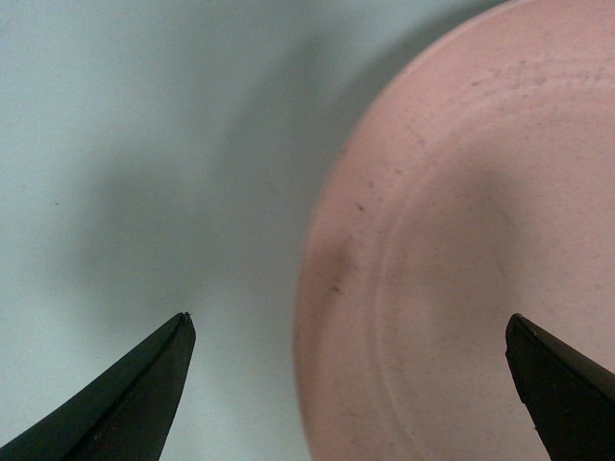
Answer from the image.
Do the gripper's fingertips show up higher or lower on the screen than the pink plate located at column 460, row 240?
lower
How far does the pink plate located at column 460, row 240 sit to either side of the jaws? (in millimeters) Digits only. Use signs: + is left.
-48
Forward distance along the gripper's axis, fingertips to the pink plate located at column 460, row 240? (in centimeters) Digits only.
4.5
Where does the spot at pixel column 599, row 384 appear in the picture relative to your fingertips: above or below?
below
